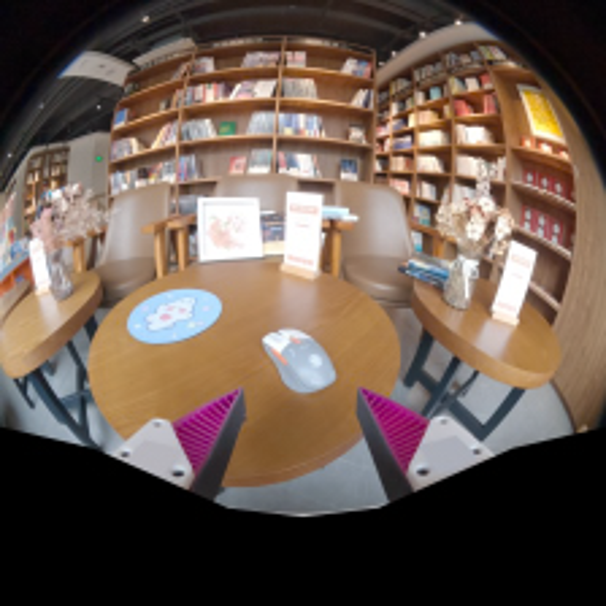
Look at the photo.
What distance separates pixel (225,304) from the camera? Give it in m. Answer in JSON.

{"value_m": 0.46}

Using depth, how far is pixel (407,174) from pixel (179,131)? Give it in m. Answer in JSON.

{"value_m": 3.02}

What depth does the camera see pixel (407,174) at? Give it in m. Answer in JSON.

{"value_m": 2.89}

